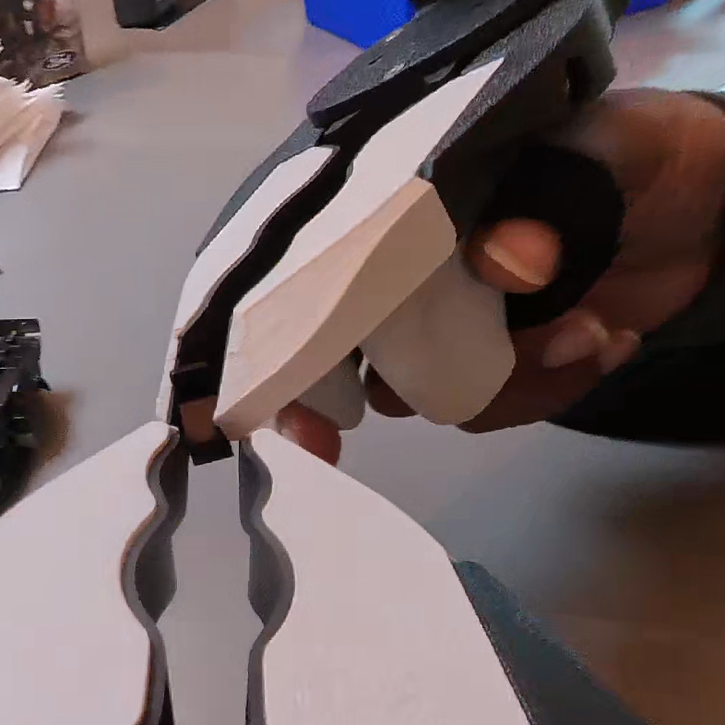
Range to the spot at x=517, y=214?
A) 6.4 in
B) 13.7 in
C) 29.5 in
A
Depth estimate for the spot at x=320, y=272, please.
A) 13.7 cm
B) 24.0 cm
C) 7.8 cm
A
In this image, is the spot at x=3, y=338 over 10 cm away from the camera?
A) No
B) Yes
B
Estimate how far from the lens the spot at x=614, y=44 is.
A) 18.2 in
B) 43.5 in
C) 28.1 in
C
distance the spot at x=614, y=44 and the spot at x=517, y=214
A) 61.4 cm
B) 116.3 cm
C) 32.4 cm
A
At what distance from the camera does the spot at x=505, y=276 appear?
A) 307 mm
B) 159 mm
B
